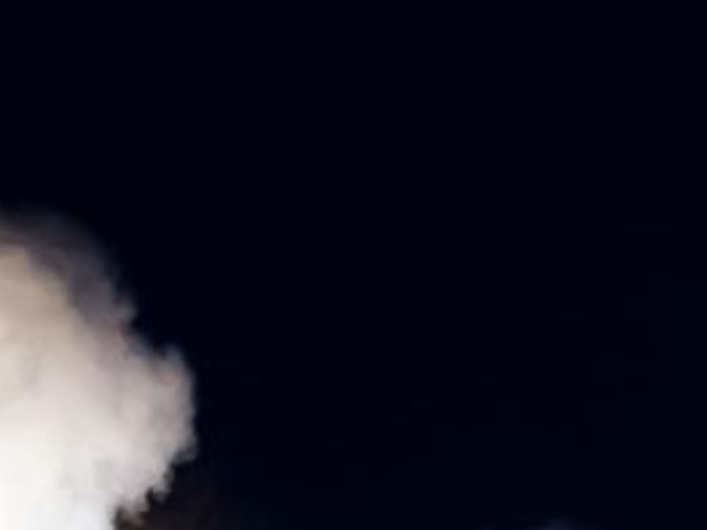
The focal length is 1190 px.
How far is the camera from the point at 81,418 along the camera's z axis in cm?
1231

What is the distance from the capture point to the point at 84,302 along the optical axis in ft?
42.5

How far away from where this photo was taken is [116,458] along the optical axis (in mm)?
13128

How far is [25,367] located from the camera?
11.4 metres

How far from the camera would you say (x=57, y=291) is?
41.6 feet

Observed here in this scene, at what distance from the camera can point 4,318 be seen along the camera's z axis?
11.4 m

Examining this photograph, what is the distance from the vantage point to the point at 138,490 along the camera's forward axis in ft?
46.0

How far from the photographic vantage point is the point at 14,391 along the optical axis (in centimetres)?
1121
